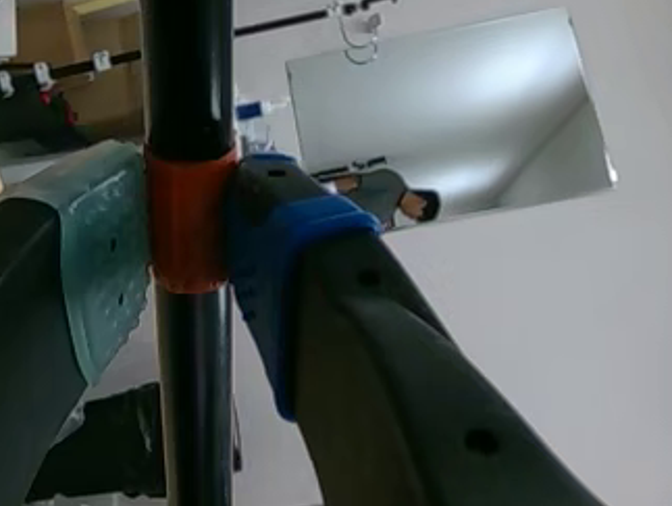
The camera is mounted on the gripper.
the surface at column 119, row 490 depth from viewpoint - 243 cm
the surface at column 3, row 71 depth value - 193 cm
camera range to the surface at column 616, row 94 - 282 cm
